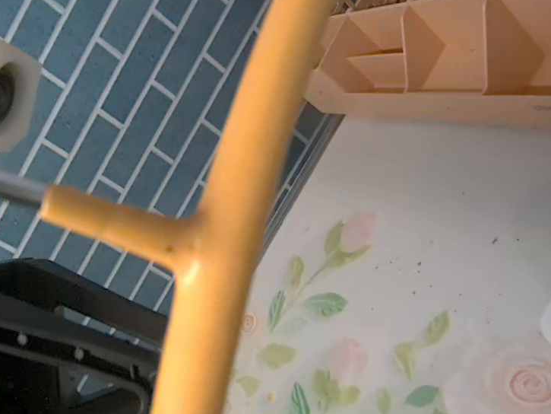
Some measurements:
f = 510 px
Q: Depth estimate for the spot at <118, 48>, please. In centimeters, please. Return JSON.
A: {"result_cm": 57.7}
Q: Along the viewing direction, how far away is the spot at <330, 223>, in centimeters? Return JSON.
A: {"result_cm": 60.3}
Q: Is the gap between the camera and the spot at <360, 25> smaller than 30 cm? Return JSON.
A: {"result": false}
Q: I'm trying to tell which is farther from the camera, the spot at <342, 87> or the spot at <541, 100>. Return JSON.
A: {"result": "spot at <342, 87>"}
